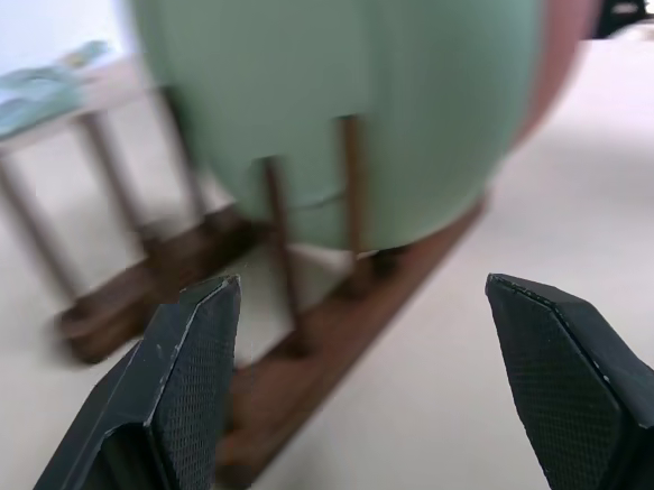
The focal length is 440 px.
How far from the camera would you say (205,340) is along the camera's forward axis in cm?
7.9

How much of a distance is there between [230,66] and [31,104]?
413 mm

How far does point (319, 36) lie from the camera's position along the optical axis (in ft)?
0.462

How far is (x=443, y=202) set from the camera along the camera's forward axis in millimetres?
162

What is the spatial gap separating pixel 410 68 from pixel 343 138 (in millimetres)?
30

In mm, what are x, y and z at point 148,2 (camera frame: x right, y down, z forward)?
(-74, -100, 183)

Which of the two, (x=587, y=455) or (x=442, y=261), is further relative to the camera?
(x=442, y=261)

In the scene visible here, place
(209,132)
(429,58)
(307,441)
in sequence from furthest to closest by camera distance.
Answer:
(209,132) > (307,441) > (429,58)

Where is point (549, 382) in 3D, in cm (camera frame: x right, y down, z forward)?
(3.9, 2.4, 7.6)

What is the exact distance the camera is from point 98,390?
6.3cm

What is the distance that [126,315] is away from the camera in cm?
20.2

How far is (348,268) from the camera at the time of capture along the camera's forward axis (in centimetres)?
18.4

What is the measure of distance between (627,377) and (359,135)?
0.109 meters

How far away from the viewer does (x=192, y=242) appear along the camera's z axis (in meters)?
0.235

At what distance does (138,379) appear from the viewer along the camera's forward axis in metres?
0.063

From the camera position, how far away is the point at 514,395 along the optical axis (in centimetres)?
9.3

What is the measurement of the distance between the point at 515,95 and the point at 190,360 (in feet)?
0.392

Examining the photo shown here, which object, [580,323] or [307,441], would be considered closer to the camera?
[580,323]

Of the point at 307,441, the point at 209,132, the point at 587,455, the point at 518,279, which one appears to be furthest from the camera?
the point at 209,132

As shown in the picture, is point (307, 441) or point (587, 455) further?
point (307, 441)

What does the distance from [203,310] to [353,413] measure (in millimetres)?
102

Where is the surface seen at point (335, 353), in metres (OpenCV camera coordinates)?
(0.004, 0.043, 0.174)

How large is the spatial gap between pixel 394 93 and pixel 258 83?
5.7cm
